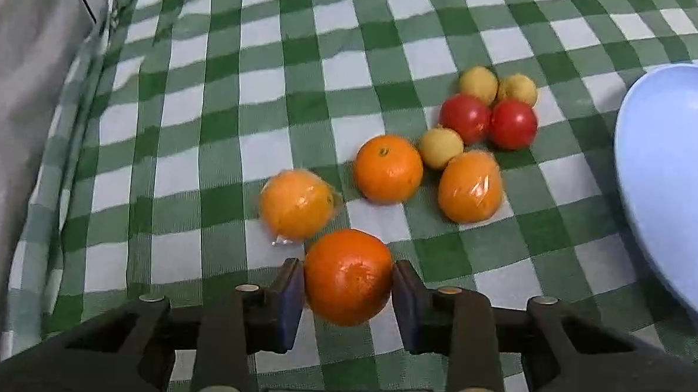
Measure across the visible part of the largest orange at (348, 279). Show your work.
Actual span: about 3.6 cm
Edges: (348, 229), (348, 325)
Apparent span = 325 - 229 = 96 px
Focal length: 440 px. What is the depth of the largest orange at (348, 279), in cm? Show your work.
Depth = focal length * actual span / apparent span = 440 * 3.6 / 96 = 16.5 cm
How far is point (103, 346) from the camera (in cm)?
7.5
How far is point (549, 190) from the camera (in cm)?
24.9
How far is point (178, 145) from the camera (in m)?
0.29
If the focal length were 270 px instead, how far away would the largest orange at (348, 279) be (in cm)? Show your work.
Depth = focal length * actual span / apparent span = 270 * 3.6 / 96 = 10.1 cm
